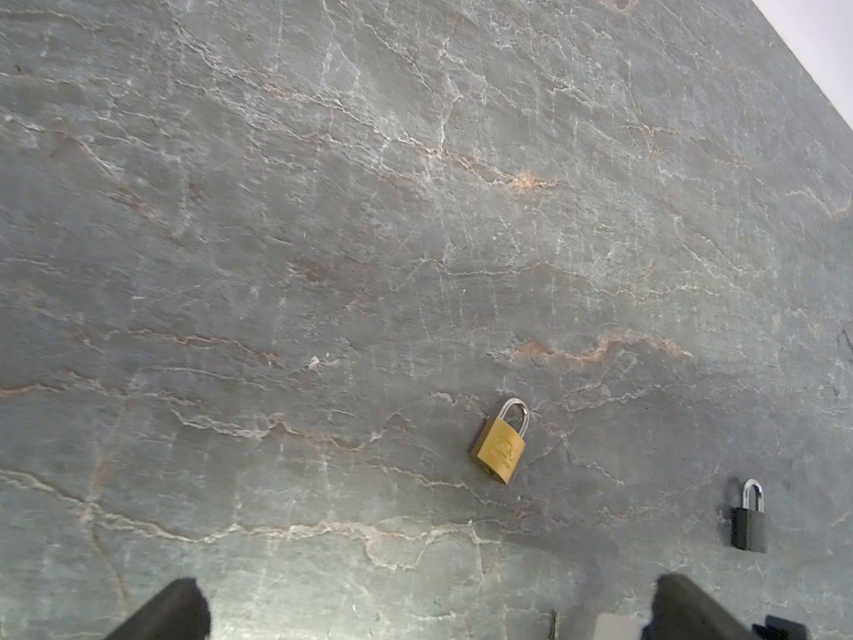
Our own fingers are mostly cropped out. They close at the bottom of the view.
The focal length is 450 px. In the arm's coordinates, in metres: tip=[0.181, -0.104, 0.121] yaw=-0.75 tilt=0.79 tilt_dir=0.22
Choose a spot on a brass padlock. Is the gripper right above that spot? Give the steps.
Brass padlock: pixel (497, 449)
Going straight down, the gripper lands at: (281, 518)
Gap right in the picture ~ 0.108 m
Gap up in the picture ~ 0.024 m
Picture right, in the arm's axes = (cos(yaw), sin(yaw)) = (cos(-0.75), sin(-0.75)) = (0.732, -0.682)
Picture up, in the arm's axes = (-sin(yaw), cos(yaw)) = (0.682, 0.732)
Move = gap right * picture right + gap up * picture up = 0.108 * (0.732, -0.682) + 0.024 * (0.682, 0.732) = (0.095, -0.056) m
New position = tip + move = (0.181, -0.104) + (0.095, -0.056) = (0.276, -0.160) m
Length of the move = sqrt(0.095**2 + (-0.056)**2) = 0.110 m
Lined up (within 0.02 m)? 0.110 >= 0.02, so no
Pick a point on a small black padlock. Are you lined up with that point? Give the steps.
Small black padlock: pixel (747, 518)
Going straight down, the gripper lands at: (281, 518)
Gap right in the picture ~ 0.340 m
Gap up in the picture ~ -0.029 m
Picture right, in the arm's axes = (cos(yaw), sin(yaw)) = (cos(-0.75), sin(-0.75)) = (0.732, -0.682)
Picture up, in the arm's axes = (-sin(yaw), cos(yaw)) = (0.682, 0.732)
Move = gap right * picture right + gap up * picture up = 0.340 * (0.732, -0.682) + (-0.029) * (0.682, 0.732) = (0.229, -0.253) m
New position = tip + move = (0.181, -0.104) + (0.229, -0.253) = (0.410, -0.357) m
Length of the move = sqrt(0.229**2 + (-0.253)**2) = 0.341 m
Lined up (within 0.02 m)? 0.341 >= 0.02, so no
